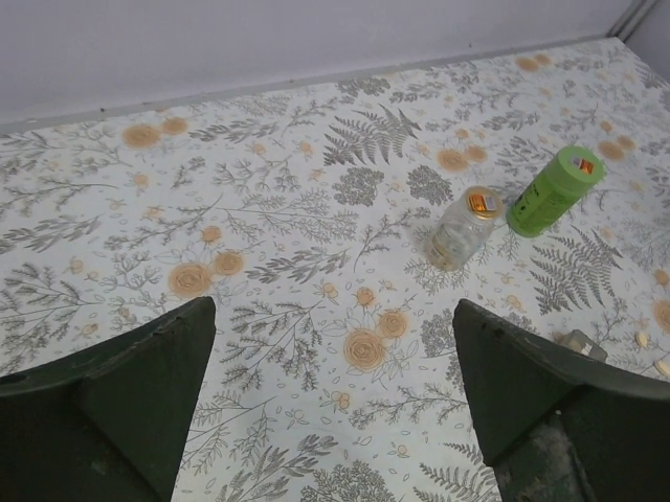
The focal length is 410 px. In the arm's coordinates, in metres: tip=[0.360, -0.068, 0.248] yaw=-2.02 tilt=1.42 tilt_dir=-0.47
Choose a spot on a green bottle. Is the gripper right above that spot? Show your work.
Green bottle: at (576, 169)
Spot straight below the gripper: (294, 420)
Offset right in the picture ≈ 0.261 m
Offset up in the picture ≈ 0.227 m
Picture right, in the arm's axes = (cos(yaw), sin(yaw)) = (cos(-2.02), sin(-2.02)) = (-0.434, -0.901)
Picture up, in the arm's axes = (-sin(yaw), cos(yaw)) = (0.901, -0.434)
Move = offset right × picture right + offset up × picture up = 0.261 × (-0.434, -0.901) + 0.227 × (0.901, -0.434) = (0.091, -0.334) m
New position = tip + move = (0.360, -0.068) + (0.091, -0.334) = (0.451, -0.402) m
Distance to move = √(0.091² + (-0.334)²) = 0.346 m
Lined up (within 0.02 m)? 0.346 ≥ 0.02, so no
